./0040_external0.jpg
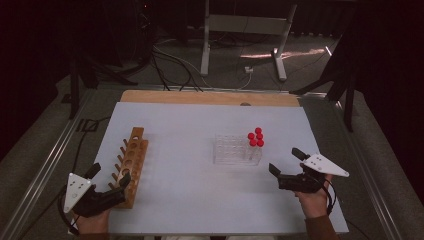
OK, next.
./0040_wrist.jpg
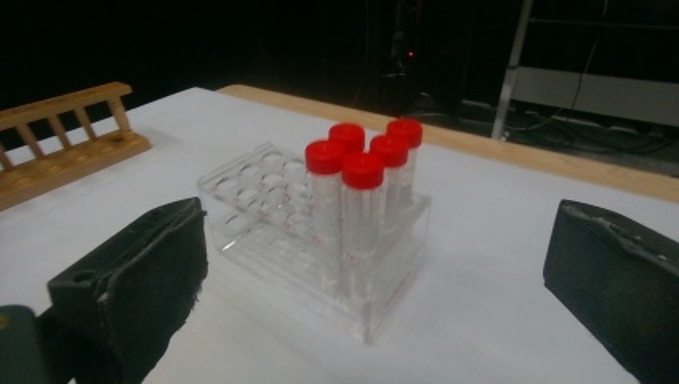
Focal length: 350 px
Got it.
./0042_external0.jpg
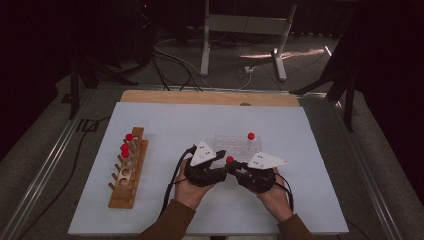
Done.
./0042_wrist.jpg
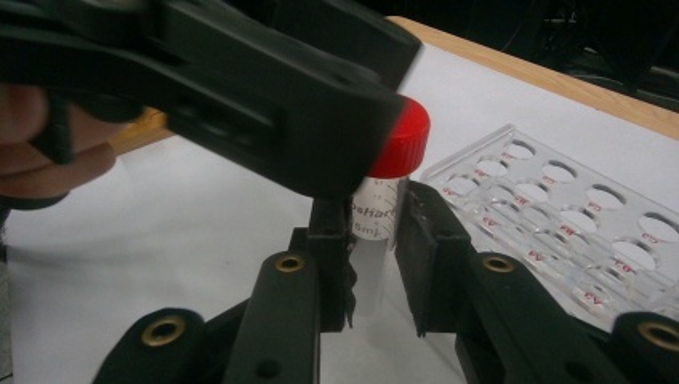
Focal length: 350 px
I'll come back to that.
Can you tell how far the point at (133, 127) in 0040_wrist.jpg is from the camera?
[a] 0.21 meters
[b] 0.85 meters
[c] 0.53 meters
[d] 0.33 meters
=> c
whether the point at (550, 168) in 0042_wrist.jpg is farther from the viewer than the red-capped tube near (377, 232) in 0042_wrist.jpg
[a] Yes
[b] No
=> a
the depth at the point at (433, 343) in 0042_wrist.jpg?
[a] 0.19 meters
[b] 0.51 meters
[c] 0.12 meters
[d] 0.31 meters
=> a
